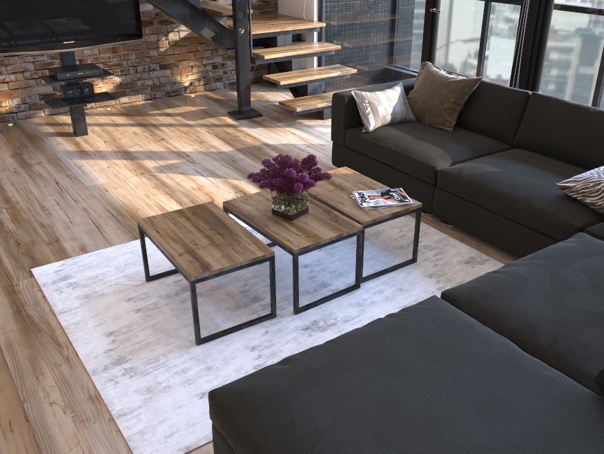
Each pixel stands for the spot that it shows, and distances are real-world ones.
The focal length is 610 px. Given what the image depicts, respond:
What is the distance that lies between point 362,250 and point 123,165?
240 centimetres

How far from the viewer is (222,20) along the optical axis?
5932 millimetres

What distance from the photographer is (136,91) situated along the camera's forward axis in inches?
247

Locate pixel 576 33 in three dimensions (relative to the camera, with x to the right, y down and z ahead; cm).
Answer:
(184, -129, 407)

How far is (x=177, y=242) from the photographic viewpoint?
2792 mm

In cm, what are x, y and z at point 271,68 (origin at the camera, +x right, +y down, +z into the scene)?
(-34, -177, 688)

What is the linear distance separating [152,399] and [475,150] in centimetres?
254

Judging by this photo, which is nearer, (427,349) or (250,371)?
(427,349)

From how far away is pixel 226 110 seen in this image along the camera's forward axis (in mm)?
6028

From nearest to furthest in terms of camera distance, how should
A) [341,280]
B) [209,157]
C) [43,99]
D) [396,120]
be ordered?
[341,280] → [396,120] → [209,157] → [43,99]

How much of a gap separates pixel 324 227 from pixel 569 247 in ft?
3.62

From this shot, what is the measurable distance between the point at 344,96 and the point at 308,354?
256 centimetres

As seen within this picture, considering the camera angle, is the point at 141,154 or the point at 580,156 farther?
the point at 141,154

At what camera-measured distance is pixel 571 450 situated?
65.0 inches

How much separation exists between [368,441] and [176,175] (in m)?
3.16

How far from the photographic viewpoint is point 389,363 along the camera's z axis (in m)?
1.98

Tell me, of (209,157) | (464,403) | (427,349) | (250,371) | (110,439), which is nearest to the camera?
(464,403)

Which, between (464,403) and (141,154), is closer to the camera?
(464,403)

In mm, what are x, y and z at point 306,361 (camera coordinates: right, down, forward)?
(14, 441, 2013)

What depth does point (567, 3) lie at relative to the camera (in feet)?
13.3

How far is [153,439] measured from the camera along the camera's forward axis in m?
2.19

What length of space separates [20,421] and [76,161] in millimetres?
2740

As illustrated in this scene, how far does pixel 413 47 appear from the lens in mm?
5332
